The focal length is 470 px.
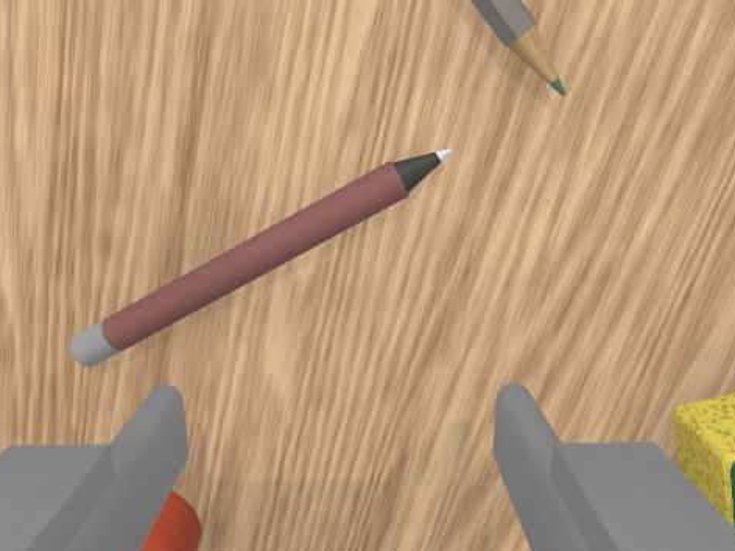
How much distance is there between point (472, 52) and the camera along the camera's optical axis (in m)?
0.127

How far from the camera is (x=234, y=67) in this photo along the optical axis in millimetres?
127

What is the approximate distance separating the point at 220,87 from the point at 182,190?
0.032 metres

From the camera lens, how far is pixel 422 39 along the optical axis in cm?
12.5

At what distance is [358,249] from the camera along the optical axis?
0.145m

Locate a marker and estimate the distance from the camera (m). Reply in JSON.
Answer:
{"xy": [254, 257], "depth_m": 0.133}

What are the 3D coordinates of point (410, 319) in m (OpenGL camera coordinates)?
(0.014, -0.014, -0.153)

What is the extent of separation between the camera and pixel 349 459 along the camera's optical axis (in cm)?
17.0

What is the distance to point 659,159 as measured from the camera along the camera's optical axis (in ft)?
0.450

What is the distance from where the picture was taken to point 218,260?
136mm

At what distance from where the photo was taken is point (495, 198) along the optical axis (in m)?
0.140

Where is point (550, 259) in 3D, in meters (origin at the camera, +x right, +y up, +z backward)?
(0.056, 0.005, -0.147)

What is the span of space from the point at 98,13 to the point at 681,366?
0.206 meters

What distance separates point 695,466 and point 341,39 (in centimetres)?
17.2
